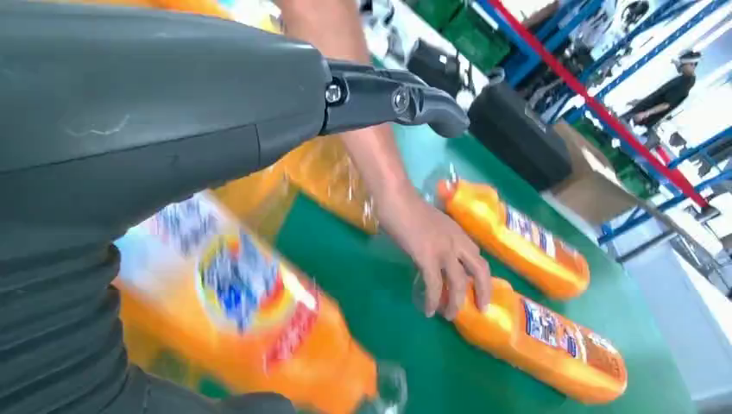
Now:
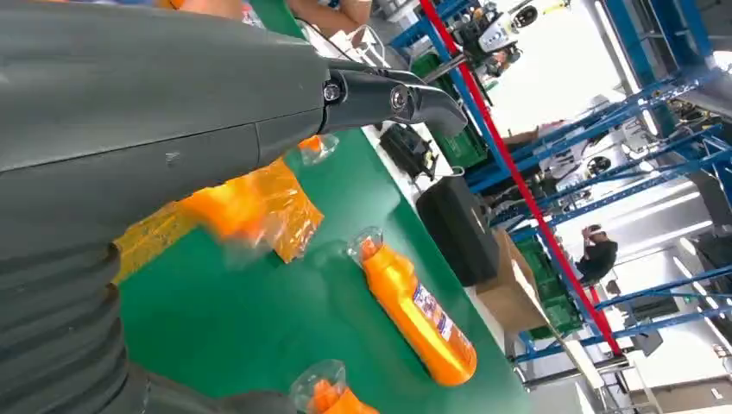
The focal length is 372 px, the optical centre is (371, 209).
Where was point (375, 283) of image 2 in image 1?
[466, 222]
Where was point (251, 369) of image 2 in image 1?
[387, 350]
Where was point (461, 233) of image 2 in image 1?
[523, 139]
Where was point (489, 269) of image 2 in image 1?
[564, 168]
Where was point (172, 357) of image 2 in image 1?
hidden
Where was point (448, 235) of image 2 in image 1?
[510, 146]
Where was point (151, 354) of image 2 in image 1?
hidden
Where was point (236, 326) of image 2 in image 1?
[357, 314]
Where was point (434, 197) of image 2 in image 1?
[483, 112]
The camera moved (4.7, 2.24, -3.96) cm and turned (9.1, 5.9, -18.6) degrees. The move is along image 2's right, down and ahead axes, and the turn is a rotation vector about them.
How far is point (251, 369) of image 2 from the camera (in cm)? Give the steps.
Same point in image 1: (387, 350)
Lens distortion: small
Without the rotation = (387, 350) rotated by (-9.1, -5.9, 18.6) degrees = (289, 414)
Shift in y = 414 - 369 = 45 px
Pixels from centre = 414 - 209 = 205 px
Depth = (focal length * move down - pixels from centre * move ahead) / shift = (372 * 2.24 - 205 * (-3.96)) / 45 = (833.28 - (-811.8)) / 45 = 1645.08 / 45 = 36.6 cm
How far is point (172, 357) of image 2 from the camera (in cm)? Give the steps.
Same point in image 1: hidden, so can't triangulate
Depth: about 31.5 cm
